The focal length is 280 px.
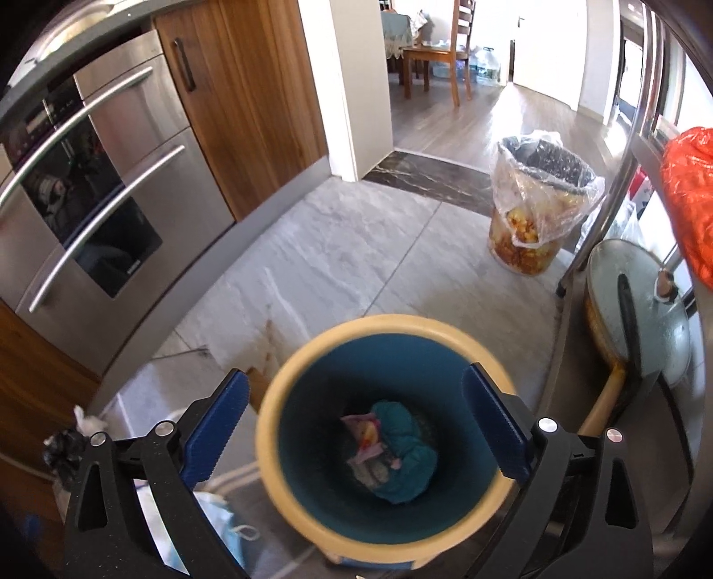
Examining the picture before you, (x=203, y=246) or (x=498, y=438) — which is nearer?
(x=498, y=438)

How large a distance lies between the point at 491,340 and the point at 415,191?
0.560 meters

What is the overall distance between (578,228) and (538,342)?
0.491m

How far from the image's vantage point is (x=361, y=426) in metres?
0.390

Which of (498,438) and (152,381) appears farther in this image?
(152,381)

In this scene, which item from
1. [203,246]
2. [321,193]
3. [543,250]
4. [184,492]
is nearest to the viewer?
[184,492]

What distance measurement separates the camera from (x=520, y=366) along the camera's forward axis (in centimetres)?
48.8

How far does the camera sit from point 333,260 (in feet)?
2.350

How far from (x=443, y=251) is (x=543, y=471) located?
2.263 feet

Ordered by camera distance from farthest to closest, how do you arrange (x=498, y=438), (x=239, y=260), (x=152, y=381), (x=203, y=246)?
(x=239, y=260), (x=203, y=246), (x=152, y=381), (x=498, y=438)

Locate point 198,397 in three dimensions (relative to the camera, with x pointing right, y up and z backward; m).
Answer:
(-0.229, -0.149, -0.330)

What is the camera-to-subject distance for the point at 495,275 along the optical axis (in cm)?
62.6

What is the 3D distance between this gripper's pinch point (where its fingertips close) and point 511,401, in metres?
0.073

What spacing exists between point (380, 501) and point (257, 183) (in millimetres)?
804

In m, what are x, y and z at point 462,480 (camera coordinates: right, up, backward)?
(0.129, -0.227, -0.259)

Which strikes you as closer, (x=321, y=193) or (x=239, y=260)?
(x=239, y=260)

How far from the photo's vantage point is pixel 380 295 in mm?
635

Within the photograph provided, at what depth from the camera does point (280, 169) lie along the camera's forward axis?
2.469 ft

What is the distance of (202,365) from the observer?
0.391 metres

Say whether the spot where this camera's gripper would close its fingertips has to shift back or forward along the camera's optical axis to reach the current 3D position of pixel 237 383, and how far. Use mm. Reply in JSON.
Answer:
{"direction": "back", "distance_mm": 34}

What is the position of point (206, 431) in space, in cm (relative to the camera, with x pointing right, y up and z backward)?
(-4.7, -4.3, -6.9)

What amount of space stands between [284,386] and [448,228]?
64.5 centimetres

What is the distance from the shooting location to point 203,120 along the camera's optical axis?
0.471 meters

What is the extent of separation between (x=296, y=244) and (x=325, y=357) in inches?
21.34

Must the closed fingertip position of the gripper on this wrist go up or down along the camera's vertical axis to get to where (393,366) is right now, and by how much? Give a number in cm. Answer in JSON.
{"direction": "down", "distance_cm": 5.8}

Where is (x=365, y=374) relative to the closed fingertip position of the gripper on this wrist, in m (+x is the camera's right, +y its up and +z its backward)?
(0.011, -0.072, -0.230)

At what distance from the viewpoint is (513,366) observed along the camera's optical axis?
49.1 centimetres
